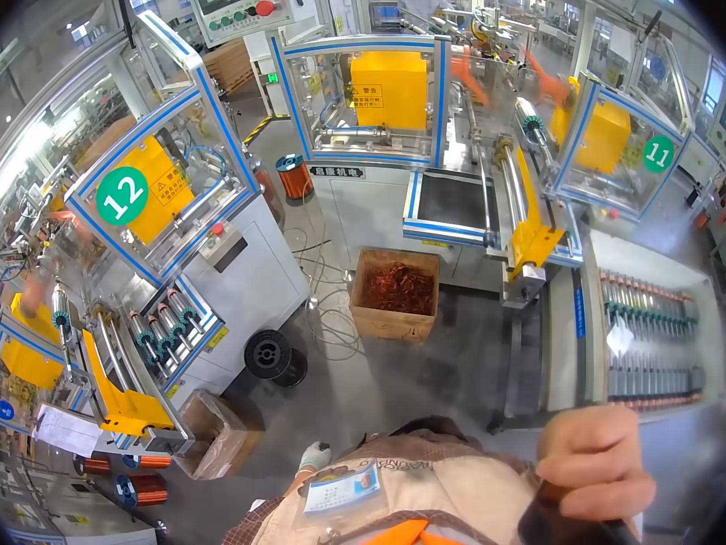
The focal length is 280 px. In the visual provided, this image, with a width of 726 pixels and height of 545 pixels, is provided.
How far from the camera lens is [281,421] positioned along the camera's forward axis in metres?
1.189

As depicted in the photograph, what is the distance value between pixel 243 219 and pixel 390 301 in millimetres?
737

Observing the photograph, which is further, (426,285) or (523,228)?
(426,285)

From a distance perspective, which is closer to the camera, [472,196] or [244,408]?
[472,196]

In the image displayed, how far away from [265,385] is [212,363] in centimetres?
38.7

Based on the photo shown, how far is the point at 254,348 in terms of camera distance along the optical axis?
1186 millimetres

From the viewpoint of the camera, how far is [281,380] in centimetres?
134.0

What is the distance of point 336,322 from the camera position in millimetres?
1547

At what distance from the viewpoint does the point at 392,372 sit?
1.325 m

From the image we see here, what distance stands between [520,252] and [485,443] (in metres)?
1.147

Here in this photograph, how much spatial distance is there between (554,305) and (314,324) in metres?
1.218

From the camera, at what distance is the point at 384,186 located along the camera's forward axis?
95.2 centimetres

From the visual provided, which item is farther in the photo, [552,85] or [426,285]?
[426,285]

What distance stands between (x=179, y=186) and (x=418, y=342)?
1274mm

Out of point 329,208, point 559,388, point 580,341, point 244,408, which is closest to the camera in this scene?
point 580,341

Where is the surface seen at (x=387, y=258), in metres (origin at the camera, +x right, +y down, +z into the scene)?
(0.112, -0.067, 1.306)

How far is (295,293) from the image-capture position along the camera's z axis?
1402 millimetres

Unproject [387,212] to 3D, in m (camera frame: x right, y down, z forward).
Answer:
(0.096, -0.234, 1.083)

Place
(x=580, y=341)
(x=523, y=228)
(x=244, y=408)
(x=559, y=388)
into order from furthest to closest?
(x=244, y=408) > (x=559, y=388) > (x=580, y=341) > (x=523, y=228)

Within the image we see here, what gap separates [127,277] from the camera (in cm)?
88.1

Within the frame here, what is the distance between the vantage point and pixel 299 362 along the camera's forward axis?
1.422 metres

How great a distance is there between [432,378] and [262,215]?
43.09 inches

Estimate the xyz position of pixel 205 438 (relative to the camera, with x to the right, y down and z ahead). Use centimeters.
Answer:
(-81.1, 85.8, 108.9)
